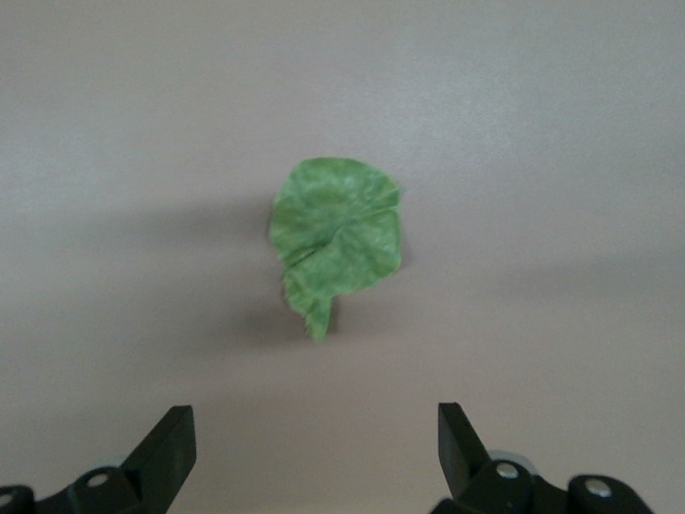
distance between the lettuce near <334, 239> and the spot at pixel <148, 482> - 237 mm
lens-to-spot at pixel <550, 408> distance - 365 mm
range to the lettuce near <334, 239> - 334 mm
spatial distance the spot at pixel <550, 408> to the spot at pixel <431, 278> - 163 mm
depth reading for the spot at pixel <148, 482> - 115 mm
distance the spot at pixel <510, 172> to the spot at pixel <503, 277> - 85 mm
camera range to the spot at pixel <309, 348> - 359 mm
